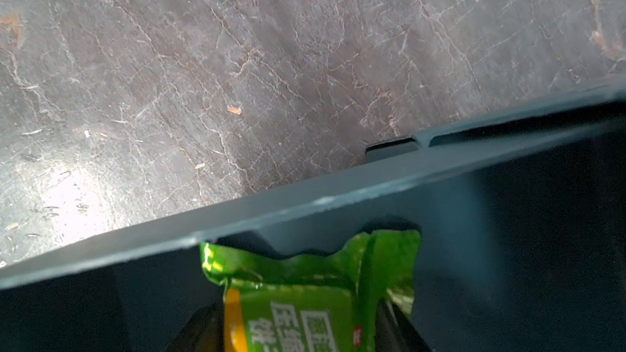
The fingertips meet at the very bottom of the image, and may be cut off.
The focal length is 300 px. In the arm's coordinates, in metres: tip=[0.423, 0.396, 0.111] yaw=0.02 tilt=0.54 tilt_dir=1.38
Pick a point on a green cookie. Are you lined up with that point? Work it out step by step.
Green cookie: pixel (286, 347)
Spot straight below the gripper: (293, 333)
Error right in the picture ~ -0.002 m
Error up in the picture ~ -0.003 m
Picture right, in the arm's axes = (cos(yaw), sin(yaw)) = (cos(0.02), sin(0.02)) = (1.000, 0.020)
Picture up, in the arm's axes = (-sin(yaw), cos(yaw)) = (-0.020, 1.000)
Move = error right * picture right + error up * picture up = -0.002 * (1.000, 0.020) + (-0.003) * (-0.020, 1.000) = (-0.002, -0.003) m
Goal = tip + move = (0.423, 0.396) + (-0.002, -0.003) = (0.421, 0.393) m
Length of the move = sqrt((-0.002)**2 + (-0.003)**2) = 0.004 m
Lined up (within 0.02 m)? 0.004 < 0.02, so yes
